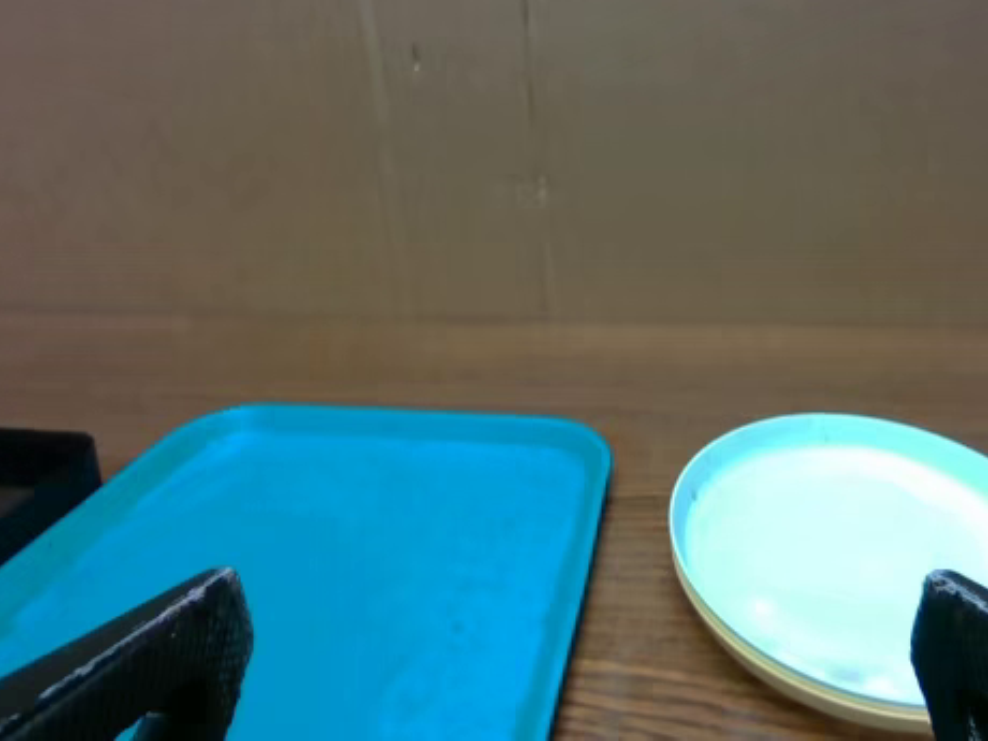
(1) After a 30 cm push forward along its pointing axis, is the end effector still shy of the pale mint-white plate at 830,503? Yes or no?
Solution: No
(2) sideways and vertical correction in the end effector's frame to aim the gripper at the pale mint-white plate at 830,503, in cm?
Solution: Right by 13.5 cm, down by 16.0 cm
